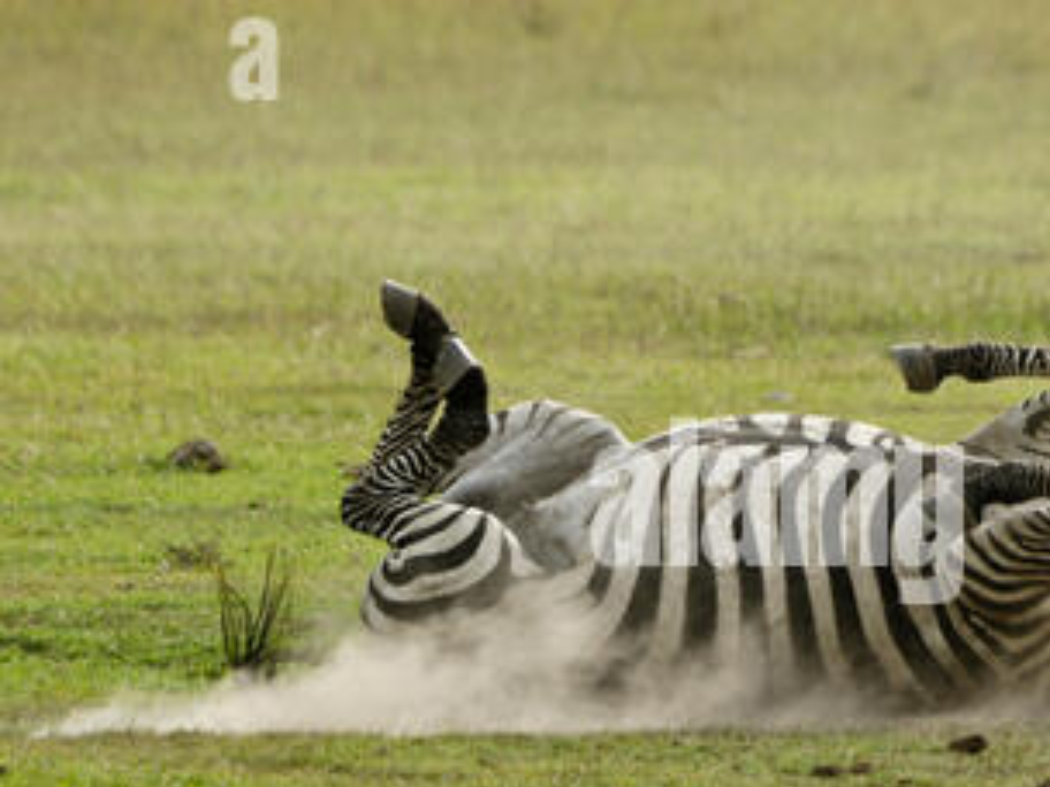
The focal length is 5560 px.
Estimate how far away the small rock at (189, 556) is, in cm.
2723.4
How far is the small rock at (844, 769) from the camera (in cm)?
1810.9
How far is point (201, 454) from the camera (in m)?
32.687
